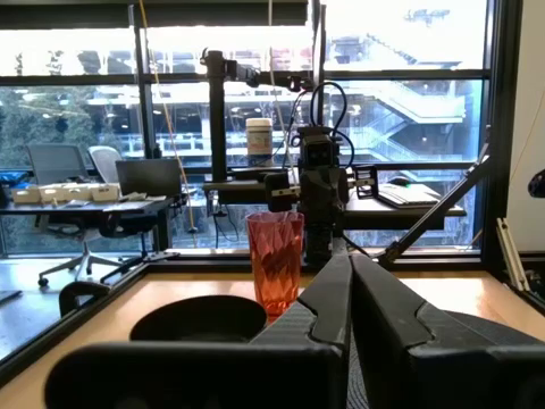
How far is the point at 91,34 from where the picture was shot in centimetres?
327.4

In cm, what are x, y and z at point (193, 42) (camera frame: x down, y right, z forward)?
(-138.4, -66.4, 323.1)

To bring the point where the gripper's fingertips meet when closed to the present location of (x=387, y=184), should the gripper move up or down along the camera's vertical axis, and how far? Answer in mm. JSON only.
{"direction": "up", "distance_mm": 94}

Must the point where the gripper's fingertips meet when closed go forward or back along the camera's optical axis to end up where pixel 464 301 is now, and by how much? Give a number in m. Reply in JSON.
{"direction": "forward", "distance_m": 0.476}

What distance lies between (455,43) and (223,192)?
2884 mm

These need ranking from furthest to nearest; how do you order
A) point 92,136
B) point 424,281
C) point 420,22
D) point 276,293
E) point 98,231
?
point 92,136 → point 420,22 → point 98,231 → point 424,281 → point 276,293

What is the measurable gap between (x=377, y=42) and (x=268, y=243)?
10.042ft

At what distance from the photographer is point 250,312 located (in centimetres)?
49.7

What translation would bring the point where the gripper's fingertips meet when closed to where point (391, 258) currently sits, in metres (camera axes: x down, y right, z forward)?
(0.092, 0.226, 0.636)

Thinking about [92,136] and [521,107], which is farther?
[92,136]

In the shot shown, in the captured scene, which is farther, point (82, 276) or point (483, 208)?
point (82, 276)

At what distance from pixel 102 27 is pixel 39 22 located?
0.51 meters

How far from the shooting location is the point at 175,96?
3316 mm

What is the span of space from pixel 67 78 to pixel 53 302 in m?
1.91

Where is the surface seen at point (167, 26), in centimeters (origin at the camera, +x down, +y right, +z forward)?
(-149.4, -87.2, 319.7)

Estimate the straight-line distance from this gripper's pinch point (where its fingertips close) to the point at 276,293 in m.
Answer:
0.46

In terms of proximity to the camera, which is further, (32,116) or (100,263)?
(32,116)

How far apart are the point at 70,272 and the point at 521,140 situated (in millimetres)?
3788

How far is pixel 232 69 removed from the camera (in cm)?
115.3

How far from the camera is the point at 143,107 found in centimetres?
331.2

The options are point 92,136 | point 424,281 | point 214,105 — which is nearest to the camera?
point 424,281

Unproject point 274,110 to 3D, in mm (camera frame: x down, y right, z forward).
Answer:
(-786, 23, 3112)

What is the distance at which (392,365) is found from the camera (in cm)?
6.1

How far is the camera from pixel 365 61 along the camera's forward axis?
10.229ft

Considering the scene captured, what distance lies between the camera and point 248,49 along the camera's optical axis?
3.21m

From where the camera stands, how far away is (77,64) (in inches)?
130.69

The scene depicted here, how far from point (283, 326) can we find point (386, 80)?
3424 millimetres
